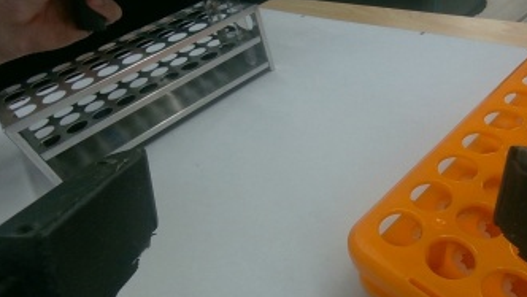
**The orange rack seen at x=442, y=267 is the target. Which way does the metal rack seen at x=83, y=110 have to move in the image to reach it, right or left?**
right

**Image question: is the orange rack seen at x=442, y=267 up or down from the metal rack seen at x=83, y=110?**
down

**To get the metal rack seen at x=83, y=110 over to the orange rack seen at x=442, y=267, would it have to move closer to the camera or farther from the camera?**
closer

